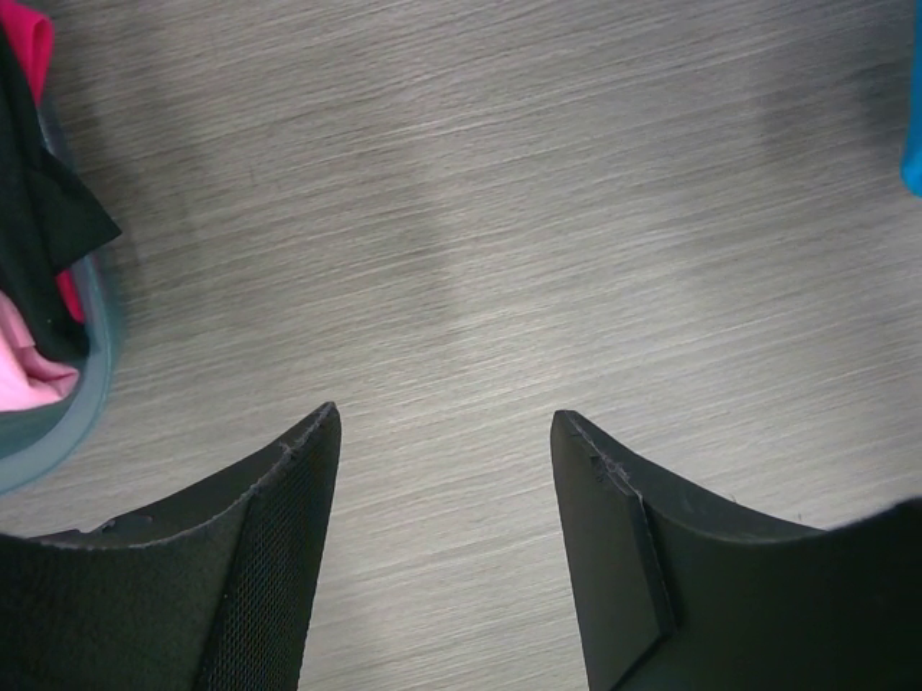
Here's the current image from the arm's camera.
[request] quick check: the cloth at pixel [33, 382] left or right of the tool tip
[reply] left
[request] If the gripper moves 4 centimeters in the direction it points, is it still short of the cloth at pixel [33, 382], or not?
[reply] yes
